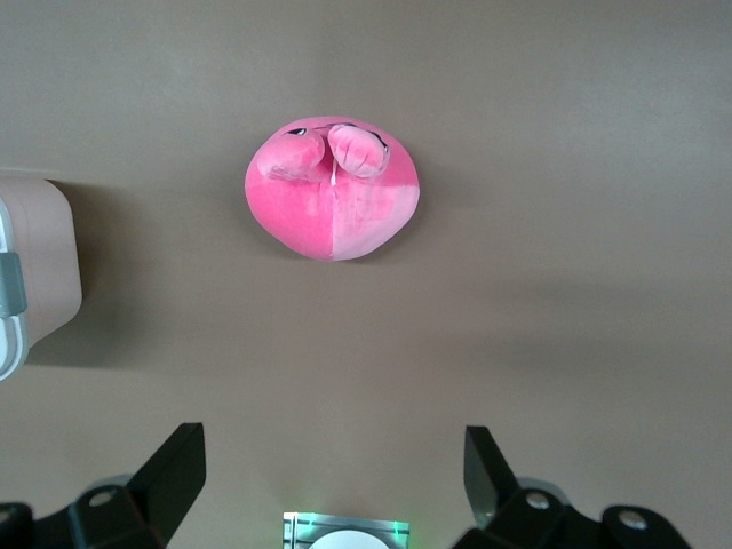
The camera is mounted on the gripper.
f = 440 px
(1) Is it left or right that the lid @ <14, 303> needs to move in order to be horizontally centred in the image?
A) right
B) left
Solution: A
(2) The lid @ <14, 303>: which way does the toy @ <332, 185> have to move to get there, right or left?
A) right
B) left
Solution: B
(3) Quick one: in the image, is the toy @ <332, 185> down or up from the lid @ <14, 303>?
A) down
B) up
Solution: B
